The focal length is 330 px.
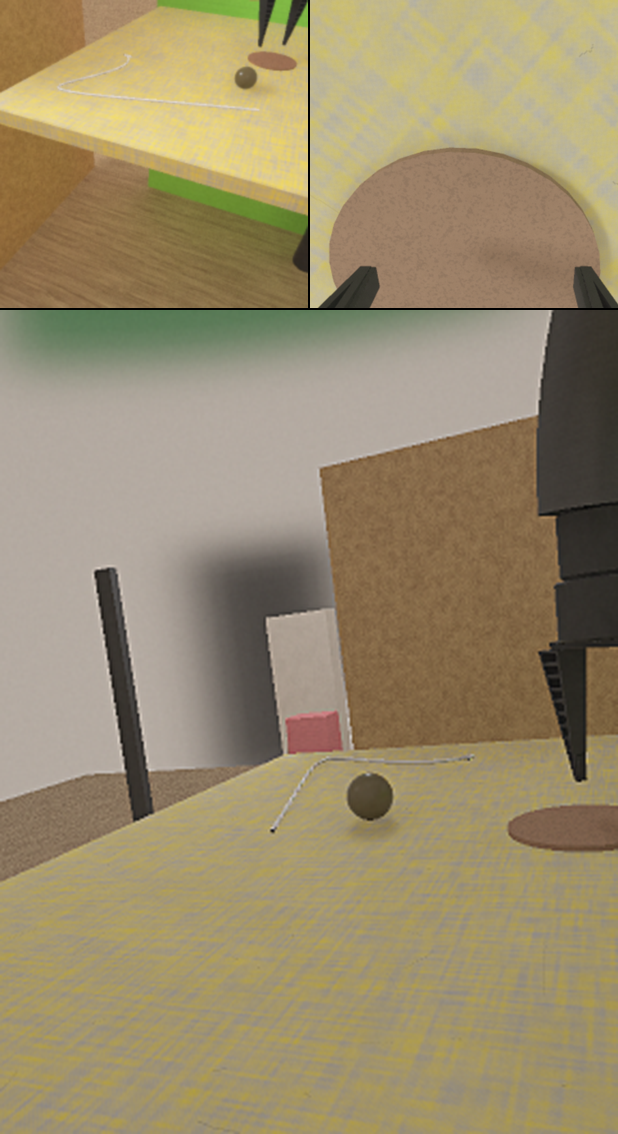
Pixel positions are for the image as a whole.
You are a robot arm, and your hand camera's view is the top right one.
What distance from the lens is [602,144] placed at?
10.5 centimetres

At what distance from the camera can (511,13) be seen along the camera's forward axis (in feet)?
0.311

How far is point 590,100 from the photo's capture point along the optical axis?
10.0cm

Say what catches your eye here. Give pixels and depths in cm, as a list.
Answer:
- coaster [465,253]: 12.4 cm

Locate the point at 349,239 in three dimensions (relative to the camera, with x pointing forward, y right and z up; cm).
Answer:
(12.7, -4.1, -3.1)

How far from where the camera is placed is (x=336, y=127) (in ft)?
0.379

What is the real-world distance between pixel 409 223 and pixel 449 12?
0.071m

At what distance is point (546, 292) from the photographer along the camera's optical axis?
0.413 feet

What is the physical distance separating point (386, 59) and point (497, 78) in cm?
3.4

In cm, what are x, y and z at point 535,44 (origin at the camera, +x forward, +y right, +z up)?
(9.7, 2.1, 3.2)

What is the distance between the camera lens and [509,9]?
94 millimetres

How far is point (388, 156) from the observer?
0.384 ft

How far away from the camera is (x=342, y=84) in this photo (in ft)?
0.360
